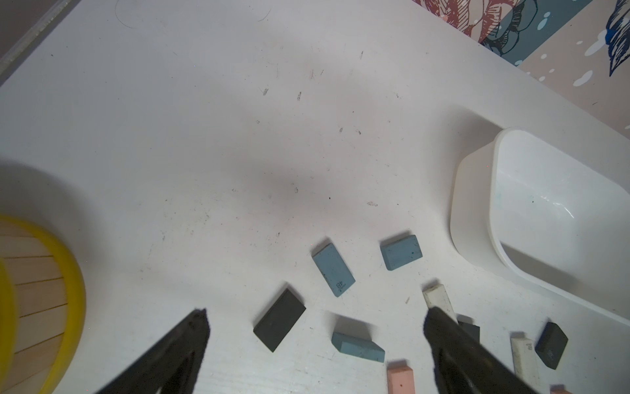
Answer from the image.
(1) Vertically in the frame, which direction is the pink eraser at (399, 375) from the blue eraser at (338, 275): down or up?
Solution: down
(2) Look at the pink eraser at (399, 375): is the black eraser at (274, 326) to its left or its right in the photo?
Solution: left
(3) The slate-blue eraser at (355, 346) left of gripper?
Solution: nope
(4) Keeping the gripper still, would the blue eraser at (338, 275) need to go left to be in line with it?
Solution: yep
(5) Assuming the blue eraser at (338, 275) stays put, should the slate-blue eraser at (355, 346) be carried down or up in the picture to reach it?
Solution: up
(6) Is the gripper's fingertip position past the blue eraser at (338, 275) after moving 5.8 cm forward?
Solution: nope
